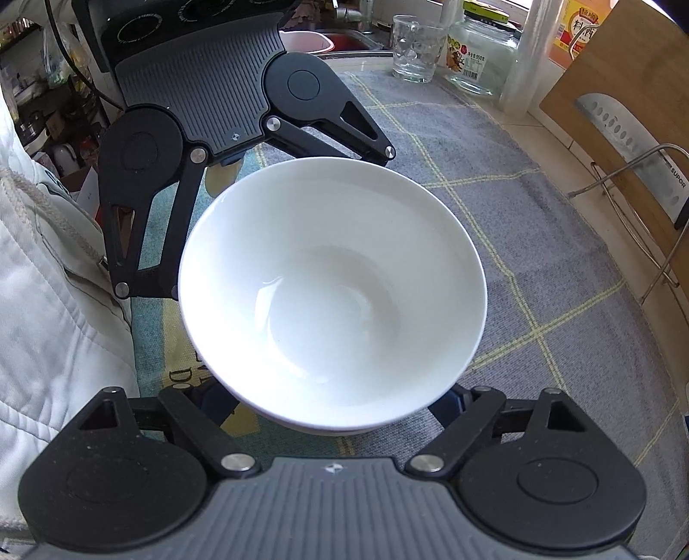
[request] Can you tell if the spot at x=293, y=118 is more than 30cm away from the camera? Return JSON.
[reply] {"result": false}
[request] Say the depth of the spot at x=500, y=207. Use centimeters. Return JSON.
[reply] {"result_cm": 25.1}
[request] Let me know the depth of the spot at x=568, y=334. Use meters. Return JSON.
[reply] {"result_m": 0.192}
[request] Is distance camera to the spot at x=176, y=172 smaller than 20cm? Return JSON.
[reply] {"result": true}
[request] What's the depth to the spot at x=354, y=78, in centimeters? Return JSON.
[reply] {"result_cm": 36.6}
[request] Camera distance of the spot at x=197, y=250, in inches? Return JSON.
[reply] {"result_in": 4.0}
